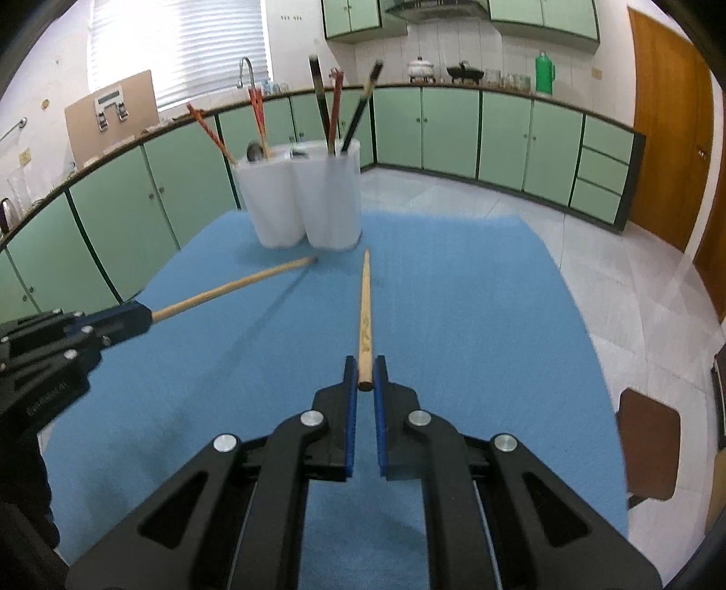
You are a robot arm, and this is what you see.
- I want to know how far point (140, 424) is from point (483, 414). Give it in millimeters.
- 286 mm.
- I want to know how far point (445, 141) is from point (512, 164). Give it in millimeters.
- 543 mm.
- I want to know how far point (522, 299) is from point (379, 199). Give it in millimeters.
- 1649 mm.
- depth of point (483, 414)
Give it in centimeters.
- 17.2 cm.
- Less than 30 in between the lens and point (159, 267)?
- No.
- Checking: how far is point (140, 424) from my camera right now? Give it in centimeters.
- 17.0 cm.
